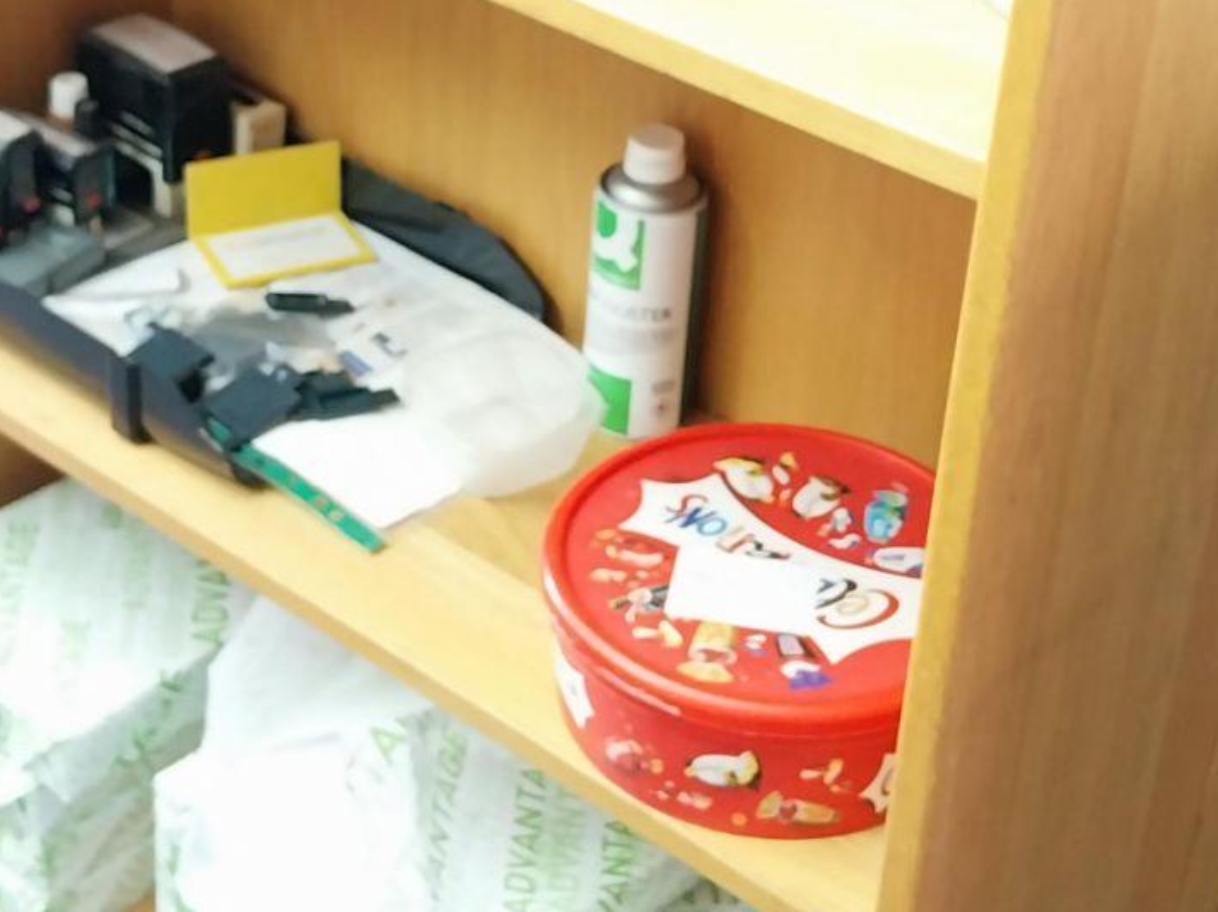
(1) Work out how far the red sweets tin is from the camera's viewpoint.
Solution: 173 cm
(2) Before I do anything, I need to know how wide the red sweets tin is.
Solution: 22 cm
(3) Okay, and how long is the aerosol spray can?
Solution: 18 cm
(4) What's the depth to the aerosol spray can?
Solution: 193 cm
